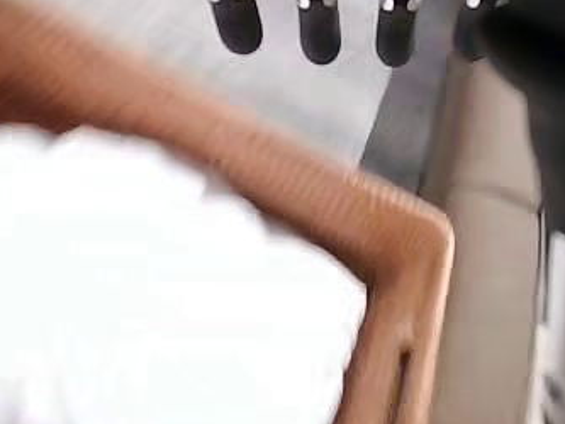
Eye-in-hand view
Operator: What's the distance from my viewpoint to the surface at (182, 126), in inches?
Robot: 16.3
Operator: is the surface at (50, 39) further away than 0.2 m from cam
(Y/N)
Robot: Y
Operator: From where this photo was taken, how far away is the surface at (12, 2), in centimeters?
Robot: 38.5
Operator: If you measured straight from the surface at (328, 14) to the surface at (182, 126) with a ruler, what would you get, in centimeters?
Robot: 24.9
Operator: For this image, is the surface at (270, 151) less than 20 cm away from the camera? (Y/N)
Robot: N
